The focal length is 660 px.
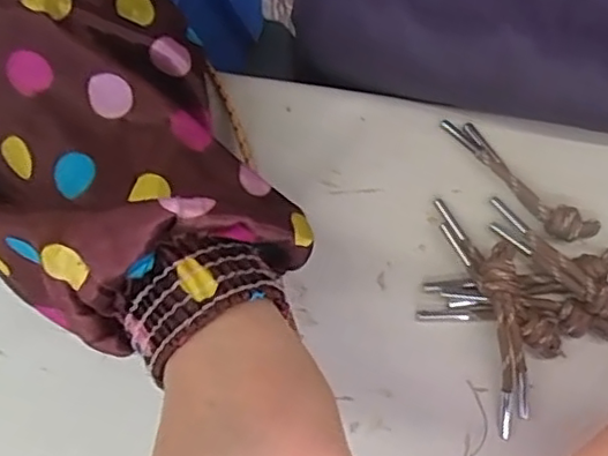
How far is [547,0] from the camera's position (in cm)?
23.4

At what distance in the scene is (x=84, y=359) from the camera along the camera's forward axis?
0.344 metres

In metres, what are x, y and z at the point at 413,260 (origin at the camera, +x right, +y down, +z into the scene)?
(0.054, 0.016, 0.313)

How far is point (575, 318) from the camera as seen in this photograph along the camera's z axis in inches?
10.93

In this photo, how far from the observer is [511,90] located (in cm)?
28.8

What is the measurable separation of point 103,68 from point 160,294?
89 mm

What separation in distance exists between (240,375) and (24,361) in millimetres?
170

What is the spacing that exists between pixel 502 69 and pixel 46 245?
0.189 metres

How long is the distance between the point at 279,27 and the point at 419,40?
10.7cm

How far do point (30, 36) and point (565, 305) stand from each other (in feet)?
0.787

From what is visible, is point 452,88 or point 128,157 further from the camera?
point 452,88

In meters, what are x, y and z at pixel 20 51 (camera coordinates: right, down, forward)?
(-0.100, -0.066, 0.269)

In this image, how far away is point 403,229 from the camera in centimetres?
31.7

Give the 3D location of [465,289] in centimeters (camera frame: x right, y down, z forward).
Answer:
(7.7, 2.9, 30.1)

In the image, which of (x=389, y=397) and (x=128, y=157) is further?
(x=389, y=397)

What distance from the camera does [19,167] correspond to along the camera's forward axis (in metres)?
0.283

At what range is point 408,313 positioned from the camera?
0.310 metres

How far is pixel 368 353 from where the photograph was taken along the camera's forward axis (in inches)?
12.24

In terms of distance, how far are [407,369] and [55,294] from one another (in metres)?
0.148

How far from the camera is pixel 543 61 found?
265 mm
